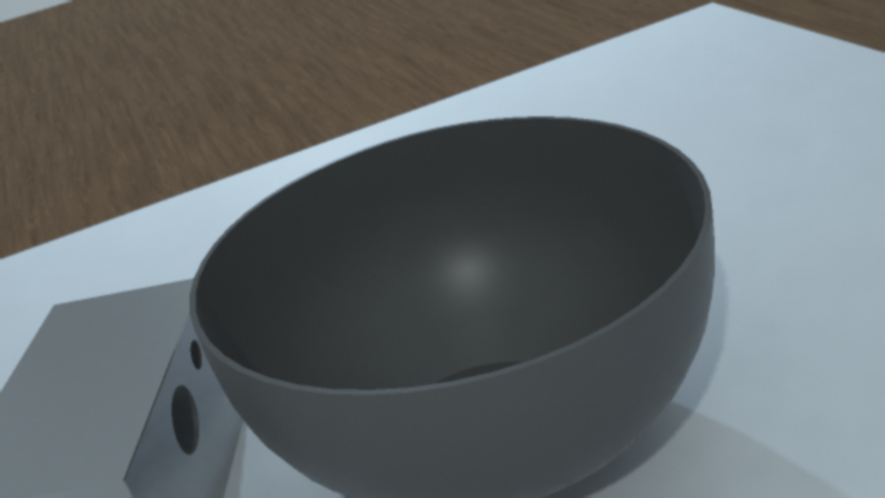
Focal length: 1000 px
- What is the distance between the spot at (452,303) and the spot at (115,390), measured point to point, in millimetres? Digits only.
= 159
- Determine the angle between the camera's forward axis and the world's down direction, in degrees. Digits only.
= 61
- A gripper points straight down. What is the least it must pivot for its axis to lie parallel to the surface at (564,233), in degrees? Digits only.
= 24
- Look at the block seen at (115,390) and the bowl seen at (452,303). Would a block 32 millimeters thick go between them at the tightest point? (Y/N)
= N
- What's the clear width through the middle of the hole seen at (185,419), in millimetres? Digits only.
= 28
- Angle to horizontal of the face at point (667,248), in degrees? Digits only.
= 68
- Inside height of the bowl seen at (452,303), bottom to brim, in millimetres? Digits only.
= 96
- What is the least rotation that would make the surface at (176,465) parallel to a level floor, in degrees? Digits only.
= 90
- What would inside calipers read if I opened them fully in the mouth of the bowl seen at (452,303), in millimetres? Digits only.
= 189
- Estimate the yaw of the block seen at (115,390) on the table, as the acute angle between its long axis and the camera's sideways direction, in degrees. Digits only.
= 90
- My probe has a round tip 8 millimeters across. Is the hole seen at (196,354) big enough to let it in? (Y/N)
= Y
